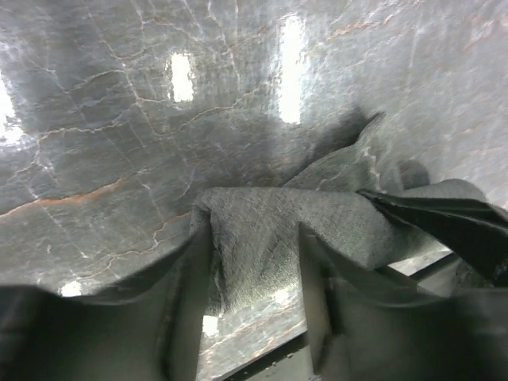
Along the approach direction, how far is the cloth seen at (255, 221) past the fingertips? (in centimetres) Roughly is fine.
around 1 centimetre
